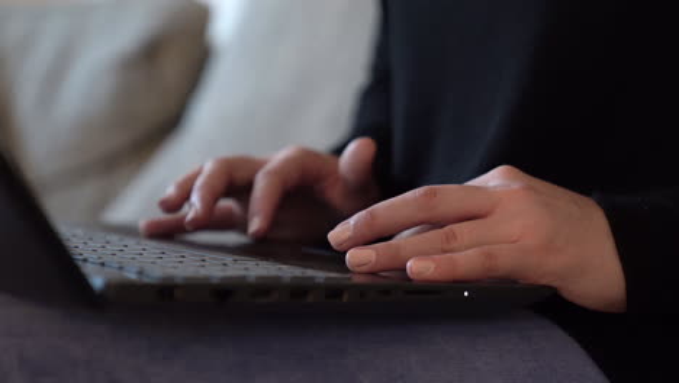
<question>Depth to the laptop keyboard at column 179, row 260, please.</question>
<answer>about 62.6 centimetres</answer>
